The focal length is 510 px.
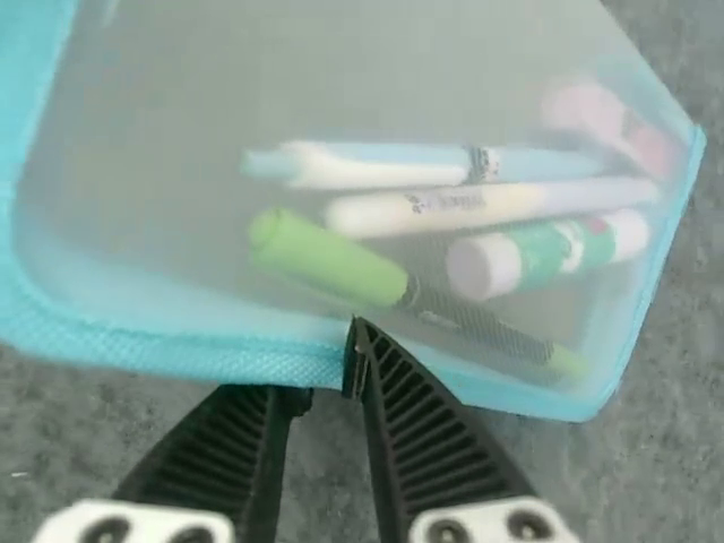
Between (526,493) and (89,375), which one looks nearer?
(526,493)

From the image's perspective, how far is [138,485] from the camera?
0.079m

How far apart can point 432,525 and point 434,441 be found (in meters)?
0.018

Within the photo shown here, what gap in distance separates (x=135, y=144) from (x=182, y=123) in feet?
0.048

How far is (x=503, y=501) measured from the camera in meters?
0.080

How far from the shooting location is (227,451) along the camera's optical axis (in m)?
0.092

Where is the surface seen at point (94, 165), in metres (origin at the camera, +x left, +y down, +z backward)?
(0.073, -0.028, -0.136)

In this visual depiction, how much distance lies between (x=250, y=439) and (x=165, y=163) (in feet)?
0.287

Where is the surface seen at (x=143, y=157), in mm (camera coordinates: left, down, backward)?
(64, -32, -143)

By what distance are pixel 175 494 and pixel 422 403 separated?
0.046 meters

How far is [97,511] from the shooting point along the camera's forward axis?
0.234 feet

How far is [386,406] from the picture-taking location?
10.0 cm

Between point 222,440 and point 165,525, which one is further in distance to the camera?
point 222,440

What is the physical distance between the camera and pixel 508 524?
76 mm

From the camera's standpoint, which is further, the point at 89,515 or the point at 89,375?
the point at 89,375

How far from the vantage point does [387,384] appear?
10.5 centimetres

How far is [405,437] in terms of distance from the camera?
0.094 meters
